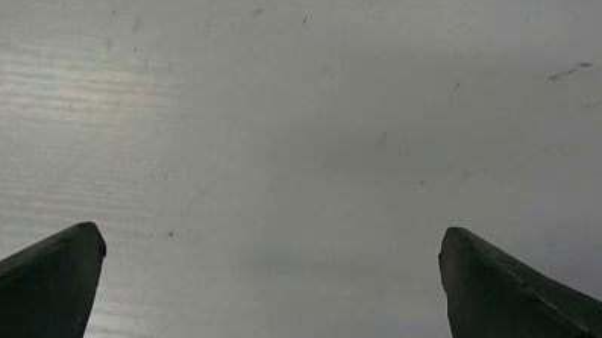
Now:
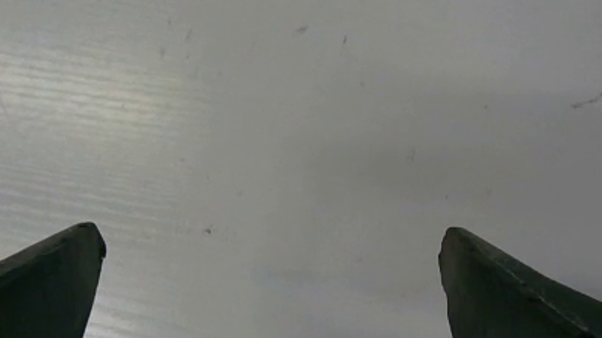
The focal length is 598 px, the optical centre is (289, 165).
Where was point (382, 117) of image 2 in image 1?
[349, 101]
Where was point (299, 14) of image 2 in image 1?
out of view
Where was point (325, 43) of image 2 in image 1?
[283, 25]
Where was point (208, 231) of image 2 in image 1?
[170, 234]
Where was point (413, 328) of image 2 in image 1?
[393, 323]
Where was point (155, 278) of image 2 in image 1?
[117, 287]
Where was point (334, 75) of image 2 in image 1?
[295, 59]
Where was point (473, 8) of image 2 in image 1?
out of view
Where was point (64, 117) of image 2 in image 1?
[7, 121]
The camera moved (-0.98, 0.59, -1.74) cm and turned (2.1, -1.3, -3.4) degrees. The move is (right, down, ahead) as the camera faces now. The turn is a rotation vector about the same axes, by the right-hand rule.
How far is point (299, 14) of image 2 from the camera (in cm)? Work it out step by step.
Same point in image 1: out of view, so can't triangulate
Estimated depth ≈ 27.0 cm
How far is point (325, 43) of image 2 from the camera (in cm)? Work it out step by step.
Same point in image 1: (283, 25)
Lens distortion: small
Corrected for the turn = (283, 25) rotated by (-2.1, 1.3, 3.4) degrees = (304, 48)
Shift in x = 304 - 325 = -21 px
Pixels from centre = 304 - 289 = 15 px
Depth = (focal length * move right - pixels from centre * move ahead) / shift = (598 * (-0.98) - 15 * (-1.74)) / (-21) = (-586.04 - (-26.1)) / (-21) = -559.94 / (-21) = 26.7 cm
